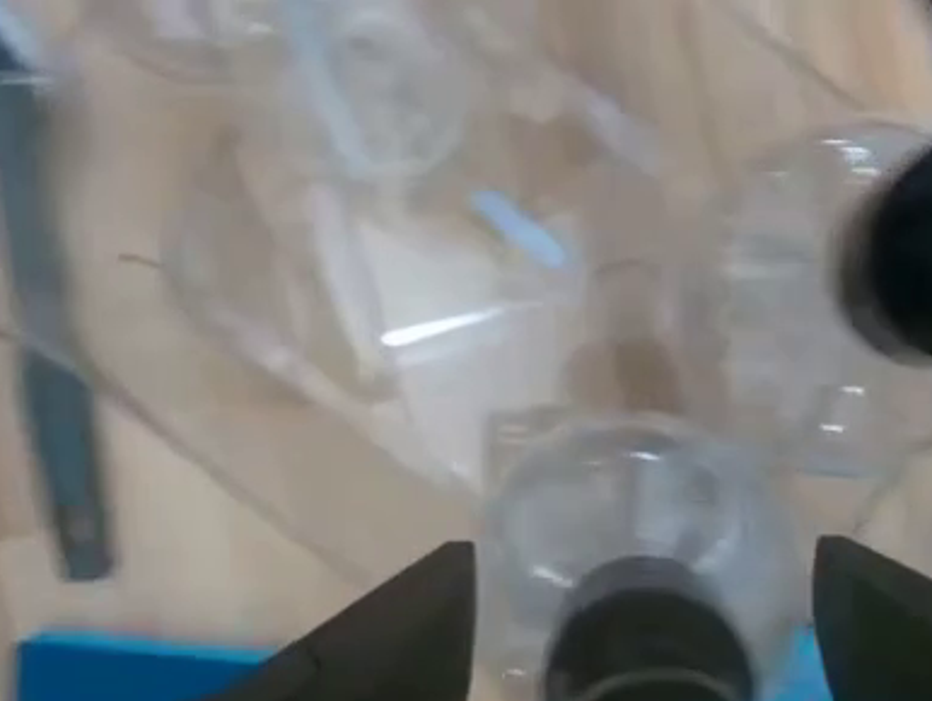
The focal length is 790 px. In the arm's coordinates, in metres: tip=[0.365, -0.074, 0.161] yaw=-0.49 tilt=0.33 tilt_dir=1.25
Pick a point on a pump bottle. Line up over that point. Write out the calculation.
Pump bottle: at (643, 632)
Where the gripper would land: (651, 571)
Gap right in the picture ≈ -0.002 m
Gap up in the picture ≈ -0.005 m
Picture right, in the arm's axes = (cos(yaw), sin(yaw)) = (cos(-0.49), sin(-0.49)) = (0.882, -0.471)
Picture up, in the arm's axes = (-sin(yaw), cos(yaw)) = (0.471, 0.882)
Move = gap right × picture right + gap up × picture up = -0.002 × (0.882, -0.471) + (-0.005) × (0.471, 0.882) = (-0.004, -0.003) m
New position = tip + move = (0.365, -0.074) + (-0.004, -0.003) = (0.361, -0.077) m
Length of the move = √((-0.004)² + (-0.003)²) = 0.005 m
Lined up to begin with (within 0.02 m)? 0.005 < 0.02, so yes
